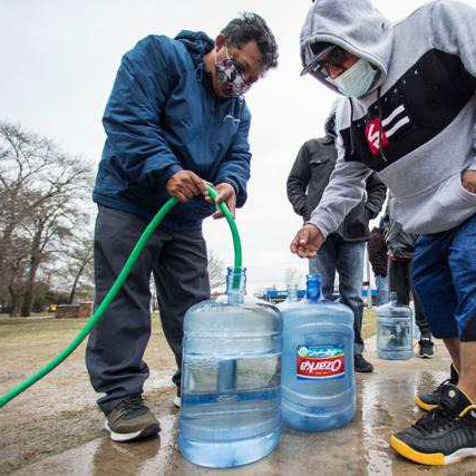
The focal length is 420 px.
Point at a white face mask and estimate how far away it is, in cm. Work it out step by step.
Pixel: (356, 79)
Edge pixels: (339, 91), (372, 67)
Apparent size = √((372 - 339)² + (91 - 67)²) = 41 px
Physical size ≈ 11.6 cm
Distance = focal length × physical size / apparent size = 420 × 11.6 / 41 = 118.8 cm
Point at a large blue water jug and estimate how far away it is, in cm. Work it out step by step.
Pixel: (230, 379)
Edge pixels: (225, 466), (239, 268)
Apparent size = √((239 - 225)² + (466 - 268)²) = 198 px
Physical size ≈ 54.7 cm
Distance = focal length × physical size / apparent size = 420 × 54.7 / 198 = 116.0 cm
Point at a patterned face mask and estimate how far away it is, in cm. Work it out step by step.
Pixel: (230, 78)
Edge pixels: (225, 46), (238, 95)
Apparent size = √((238 - 225)² + (95 - 46)²) = 51 px
Physical size ≈ 16.3 cm
Distance = focal length × physical size / apparent size = 420 × 16.3 / 51 = 134.2 cm
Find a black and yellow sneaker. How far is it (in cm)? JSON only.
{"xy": [447, 431], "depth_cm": 98.5}
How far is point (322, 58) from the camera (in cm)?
119.6
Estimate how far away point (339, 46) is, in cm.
115.9
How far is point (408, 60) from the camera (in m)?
1.132
